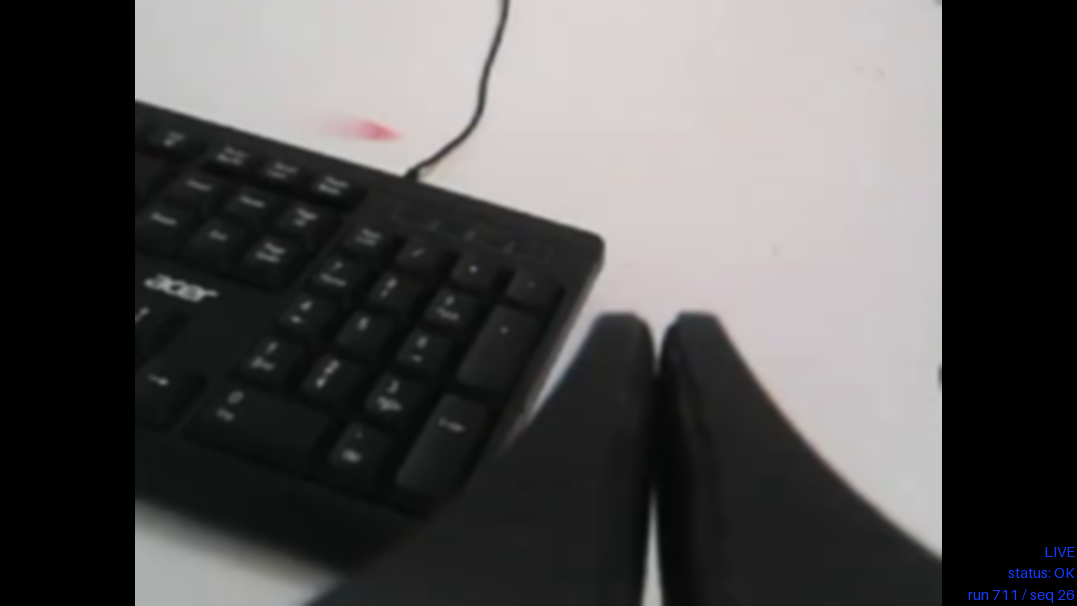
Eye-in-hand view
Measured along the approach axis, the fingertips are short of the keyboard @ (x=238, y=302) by 201 mm.
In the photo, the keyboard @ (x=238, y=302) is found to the left of the gripper.
